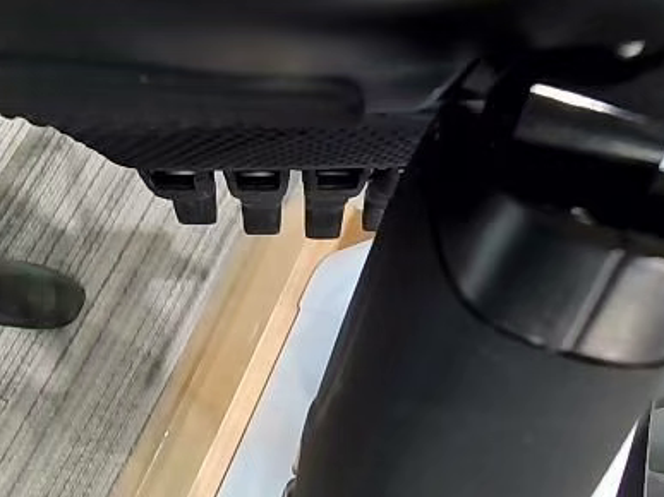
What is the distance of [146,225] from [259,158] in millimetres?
517

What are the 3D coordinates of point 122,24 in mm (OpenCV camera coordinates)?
(-20, -22, 50)

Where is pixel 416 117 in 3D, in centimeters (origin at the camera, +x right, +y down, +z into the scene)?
(1.1, -1.7, 7.1)

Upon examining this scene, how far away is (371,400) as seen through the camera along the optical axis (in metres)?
0.068

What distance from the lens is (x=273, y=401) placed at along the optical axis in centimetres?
40.9

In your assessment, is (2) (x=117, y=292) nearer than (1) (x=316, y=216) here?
No

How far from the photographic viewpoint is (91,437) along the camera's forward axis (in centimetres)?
53.3

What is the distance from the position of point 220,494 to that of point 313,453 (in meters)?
0.369

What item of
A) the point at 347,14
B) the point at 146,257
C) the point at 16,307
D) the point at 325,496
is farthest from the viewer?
the point at 146,257

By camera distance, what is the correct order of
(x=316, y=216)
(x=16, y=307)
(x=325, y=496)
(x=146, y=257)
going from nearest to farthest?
1. (x=325, y=496)
2. (x=316, y=216)
3. (x=16, y=307)
4. (x=146, y=257)

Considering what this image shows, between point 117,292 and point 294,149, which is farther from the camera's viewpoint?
point 117,292

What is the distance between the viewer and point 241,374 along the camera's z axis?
46.8cm

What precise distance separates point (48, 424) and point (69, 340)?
3.48 inches

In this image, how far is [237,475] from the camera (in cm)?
39.5

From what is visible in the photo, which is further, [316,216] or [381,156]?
[316,216]

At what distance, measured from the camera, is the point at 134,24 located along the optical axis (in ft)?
0.164

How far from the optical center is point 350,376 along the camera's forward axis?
0.071 metres

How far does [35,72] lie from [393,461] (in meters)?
0.063

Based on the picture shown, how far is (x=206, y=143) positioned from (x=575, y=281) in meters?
0.059

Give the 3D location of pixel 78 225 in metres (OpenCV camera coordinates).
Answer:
(-0.269, -0.024, 0.537)

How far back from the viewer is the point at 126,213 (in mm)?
560

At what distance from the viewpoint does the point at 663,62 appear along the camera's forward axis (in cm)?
5.6

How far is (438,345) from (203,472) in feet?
1.405
